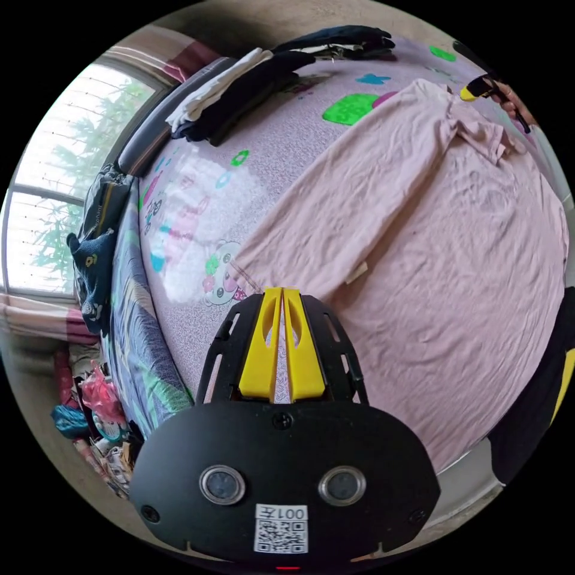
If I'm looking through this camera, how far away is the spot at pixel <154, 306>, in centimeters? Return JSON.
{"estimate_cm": 32}
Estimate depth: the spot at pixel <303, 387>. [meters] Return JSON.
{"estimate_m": 0.06}
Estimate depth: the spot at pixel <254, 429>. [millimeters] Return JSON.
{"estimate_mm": 43}
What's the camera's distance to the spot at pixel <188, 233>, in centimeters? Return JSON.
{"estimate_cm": 30}
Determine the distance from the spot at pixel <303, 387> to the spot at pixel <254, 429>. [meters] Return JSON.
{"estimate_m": 0.03}
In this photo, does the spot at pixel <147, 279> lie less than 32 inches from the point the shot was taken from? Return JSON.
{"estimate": true}
